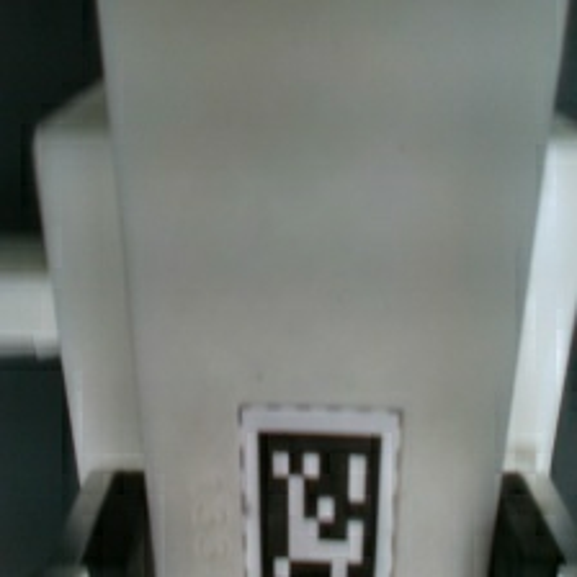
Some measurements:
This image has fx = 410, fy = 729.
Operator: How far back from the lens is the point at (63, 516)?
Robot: Roughly 26.7 centimetres.
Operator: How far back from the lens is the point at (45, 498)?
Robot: Roughly 26.4 centimetres.
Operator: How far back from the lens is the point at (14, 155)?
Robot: Roughly 22.2 centimetres.
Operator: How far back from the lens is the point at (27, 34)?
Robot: Roughly 20.9 centimetres.
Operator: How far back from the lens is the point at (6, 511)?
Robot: Roughly 26.7 centimetres.
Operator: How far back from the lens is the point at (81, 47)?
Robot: Roughly 21.1 centimetres.
